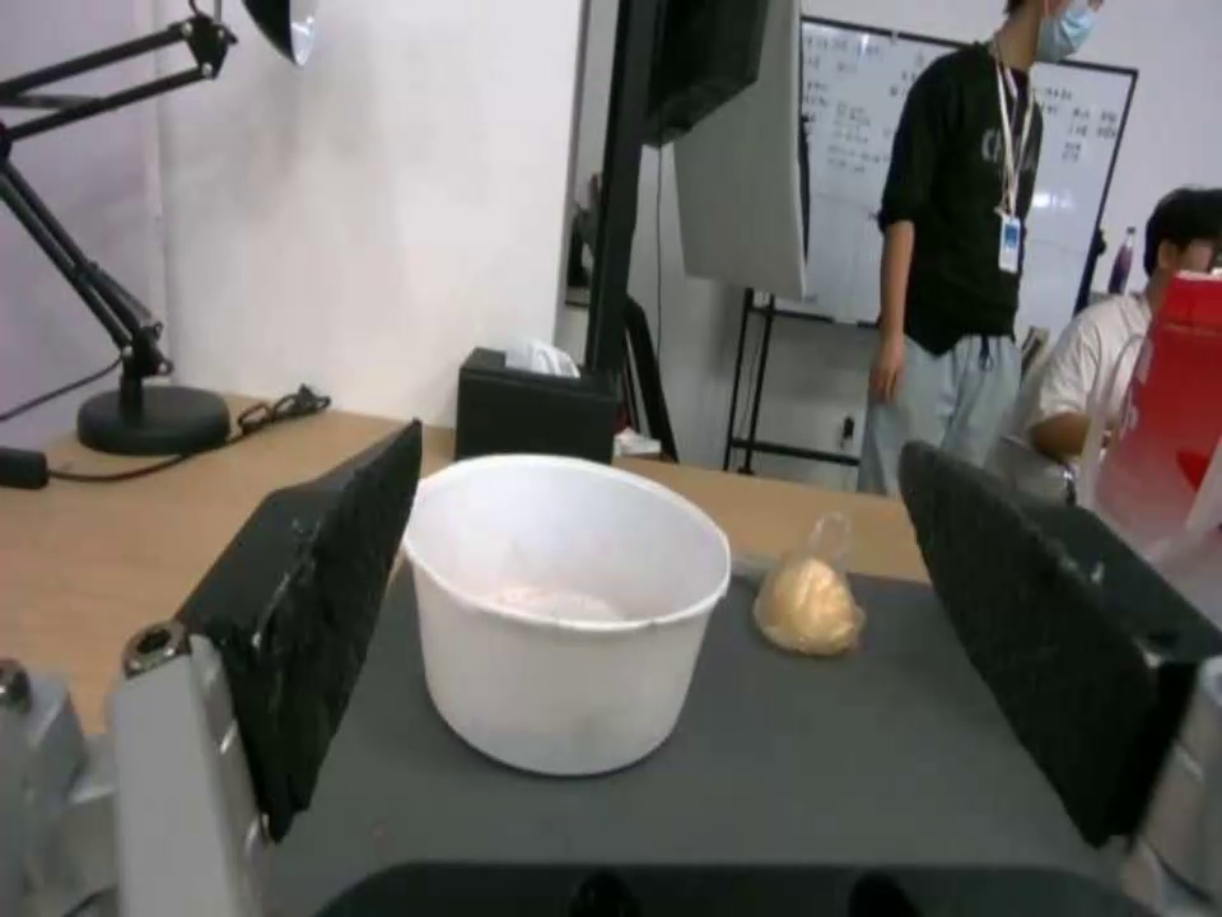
Question: Estimate depth: the white round bowl. Answer in cm.
Answer: 54

Question: 40 centimeters wide hole, the white round bowl pass or not
Answer: Yep

Question: For the log: distance between the white round bowl near x=570, y=577 and the whiteboard near x=859, y=71, in cm?
Answer: 281

Question: At what distance from the camera does the whiteboard near x=859, y=71 appear, in cm?
Answer: 272

